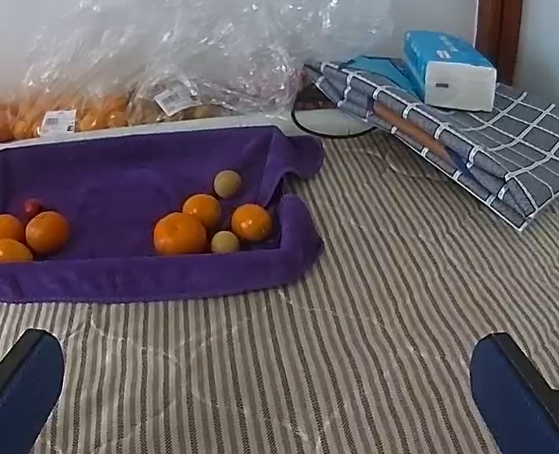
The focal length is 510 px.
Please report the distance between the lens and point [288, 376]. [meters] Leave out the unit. 0.33
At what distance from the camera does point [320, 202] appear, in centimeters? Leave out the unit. 49
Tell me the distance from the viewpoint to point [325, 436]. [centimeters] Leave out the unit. 30
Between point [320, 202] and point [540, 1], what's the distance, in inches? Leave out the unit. 18
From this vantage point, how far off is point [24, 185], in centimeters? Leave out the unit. 52
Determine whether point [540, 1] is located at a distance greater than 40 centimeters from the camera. yes
